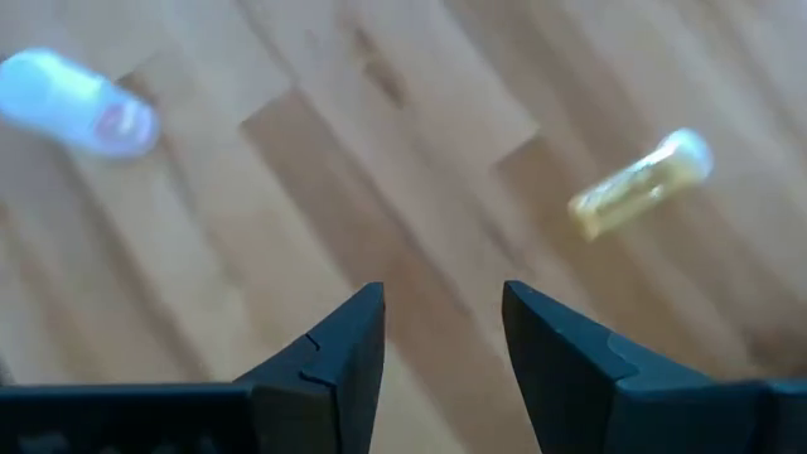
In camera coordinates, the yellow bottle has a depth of twenty-two centimetres.
